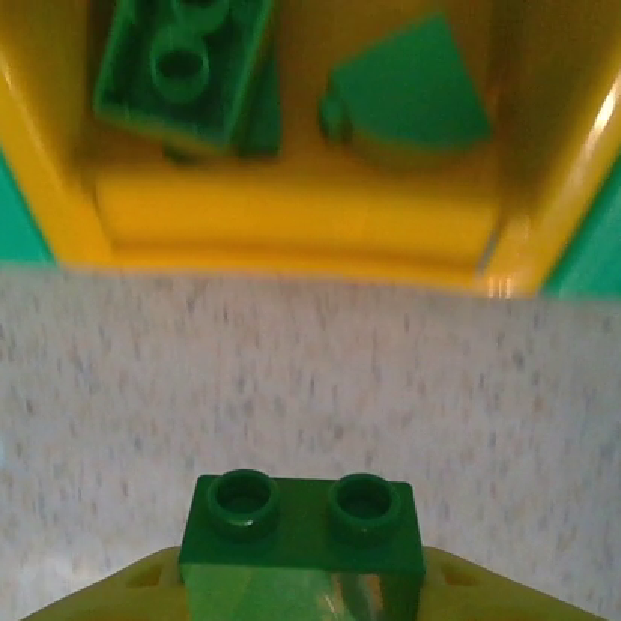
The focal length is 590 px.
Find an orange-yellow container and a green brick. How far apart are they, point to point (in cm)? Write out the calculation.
Orange-yellow container: pixel (567, 71), depth ≈ 11.3 cm
Green brick: pixel (302, 570), depth ≈ 7.7 cm
Difference across the image ≈ 9.8 cm
Depth difference = 11.3 − 7.7 = 3.6 cm
Total distance = √(difference across the image² + depth difference²) = √(9.8² + 3.6²) = 10.4 cm
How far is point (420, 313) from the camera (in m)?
0.178
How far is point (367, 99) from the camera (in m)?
0.136
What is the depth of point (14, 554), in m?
0.192
